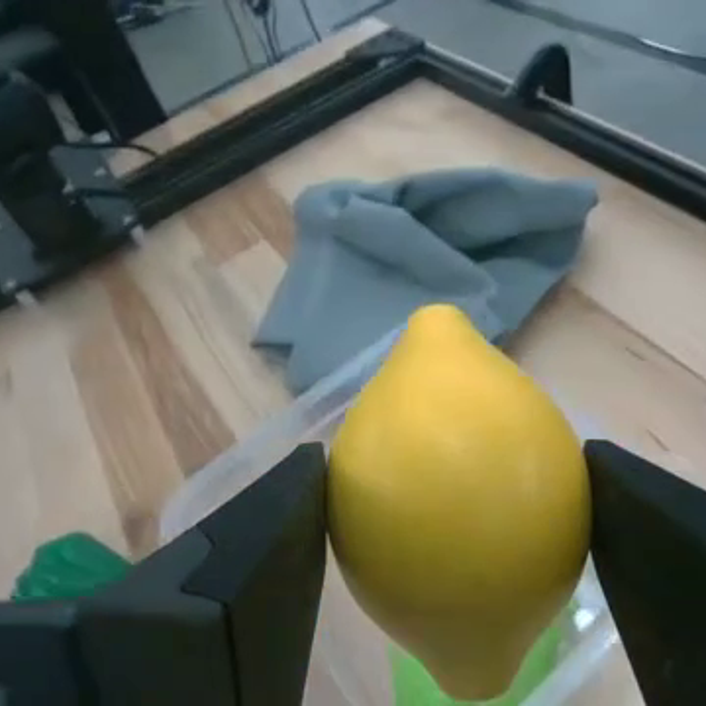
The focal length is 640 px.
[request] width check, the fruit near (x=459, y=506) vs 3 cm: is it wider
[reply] Yes
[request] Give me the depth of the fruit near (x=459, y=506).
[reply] The fruit near (x=459, y=506) sits about 8.8 cm away.
